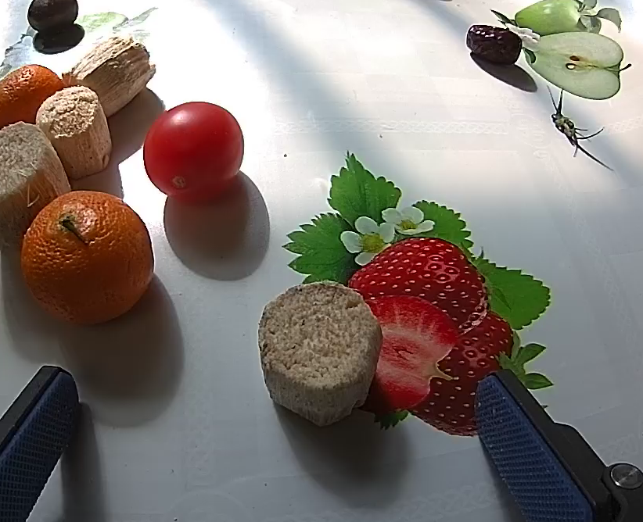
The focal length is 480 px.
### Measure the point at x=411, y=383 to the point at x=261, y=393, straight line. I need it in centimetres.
They're about 3.7 cm apart.

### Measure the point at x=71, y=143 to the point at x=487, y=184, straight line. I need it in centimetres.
They're about 13.8 cm apart.

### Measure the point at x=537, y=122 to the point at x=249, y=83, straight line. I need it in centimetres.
They're about 12.1 cm apart.

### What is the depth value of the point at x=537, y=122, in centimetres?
18.3 cm, roughly.

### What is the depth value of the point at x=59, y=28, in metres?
Roughly 0.191 m from the viewpoint.

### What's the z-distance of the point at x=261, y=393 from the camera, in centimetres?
The camera is 11.3 cm from the point at x=261, y=393.

